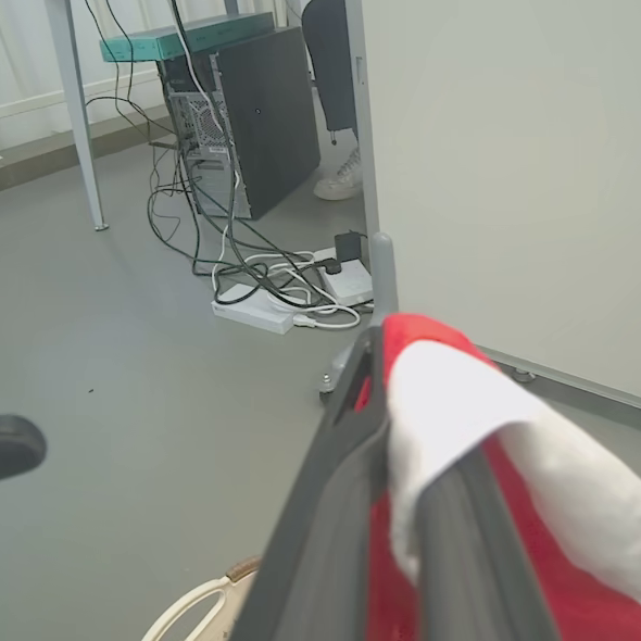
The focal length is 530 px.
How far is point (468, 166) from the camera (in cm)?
72.0
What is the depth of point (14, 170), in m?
2.05
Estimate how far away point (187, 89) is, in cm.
140.0
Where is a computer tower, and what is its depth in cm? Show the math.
Position in the image: (251, 72)
Edge pixels: (229, 43), (263, 213)
Span in pixels = sqrt((263 - 229)^2 + (213 - 43)^2) = 173 px
Physical span: about 47.0 cm
Distance from the camera = focal length * physical span / span in pixels = 530 * 47.0 / 173 = 144.0 cm
